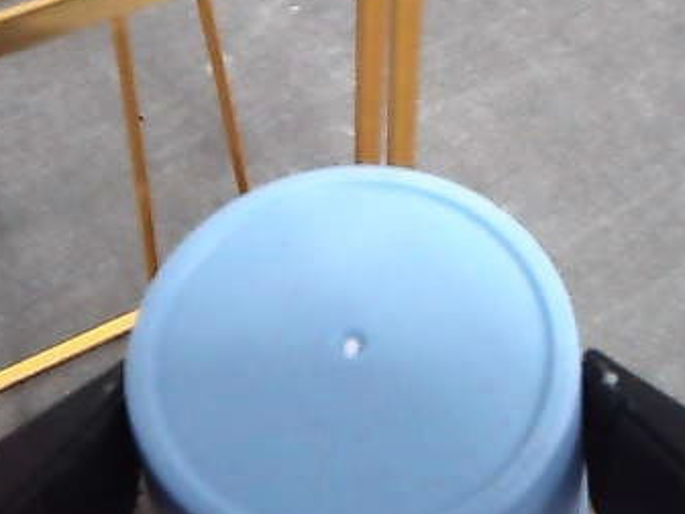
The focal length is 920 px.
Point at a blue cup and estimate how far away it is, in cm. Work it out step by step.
Position in the image: (353, 376)
Opposite edges: (138, 433), (580, 423)
Apparent size = sqrt((580 - 138)**2 + (433 - 423)**2) = 442 px
True size ~ 4.9 cm
Distance = focal length * true size / apparent size = 920 * 4.9 / 442 = 10.2 cm
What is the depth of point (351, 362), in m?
0.107
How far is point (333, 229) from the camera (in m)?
0.120
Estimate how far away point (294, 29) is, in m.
0.387
